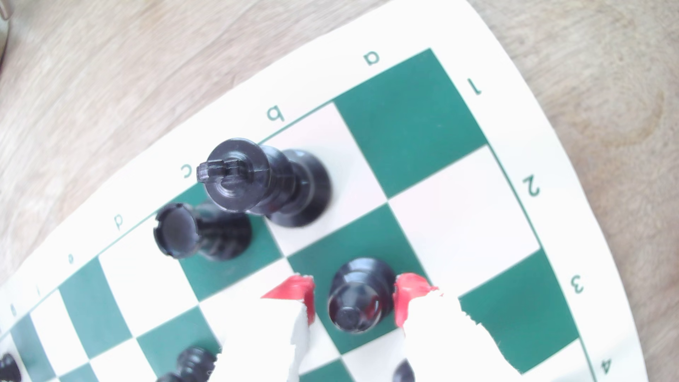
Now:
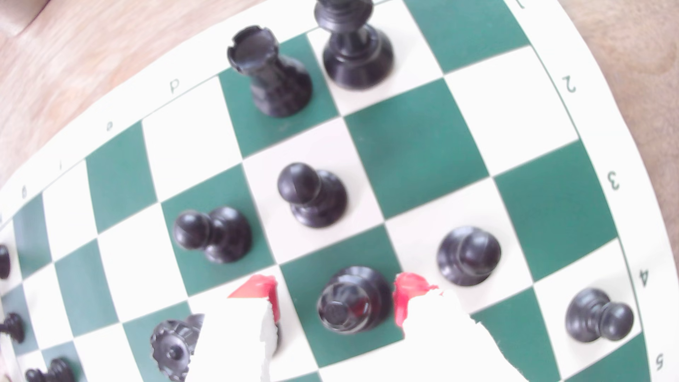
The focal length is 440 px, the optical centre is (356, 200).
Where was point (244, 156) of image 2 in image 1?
[199, 299]
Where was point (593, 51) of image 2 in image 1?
[562, 132]
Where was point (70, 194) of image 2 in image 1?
[55, 320]
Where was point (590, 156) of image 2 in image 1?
[552, 265]
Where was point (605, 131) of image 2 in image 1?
[570, 233]
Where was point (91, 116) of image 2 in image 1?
[52, 246]
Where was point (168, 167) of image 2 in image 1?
[134, 306]
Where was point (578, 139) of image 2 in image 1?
[540, 248]
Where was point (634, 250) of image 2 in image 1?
[596, 345]
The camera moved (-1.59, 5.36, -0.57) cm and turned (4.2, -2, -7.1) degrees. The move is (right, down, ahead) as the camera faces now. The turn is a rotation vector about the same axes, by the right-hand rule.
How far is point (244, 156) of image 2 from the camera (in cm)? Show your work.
Match in image 1: (199, 299)
Lens distortion: too large to triangulate
Depth ≈ 14.7 cm
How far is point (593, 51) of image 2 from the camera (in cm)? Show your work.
Match in image 1: (562, 132)
Lens distortion: too large to triangulate
Depth ≈ 13.6 cm
